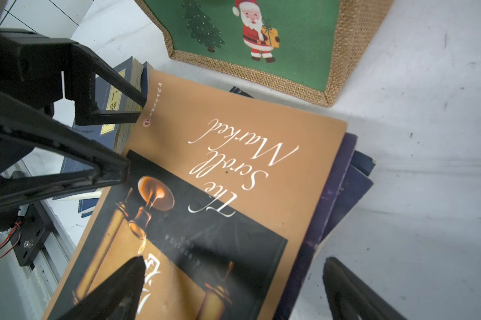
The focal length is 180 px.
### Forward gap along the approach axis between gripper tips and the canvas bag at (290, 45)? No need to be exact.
Roughly 127 mm

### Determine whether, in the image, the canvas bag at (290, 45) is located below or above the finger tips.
Above

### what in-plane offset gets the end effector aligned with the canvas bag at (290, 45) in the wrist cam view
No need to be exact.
Right by 50 mm, up by 102 mm

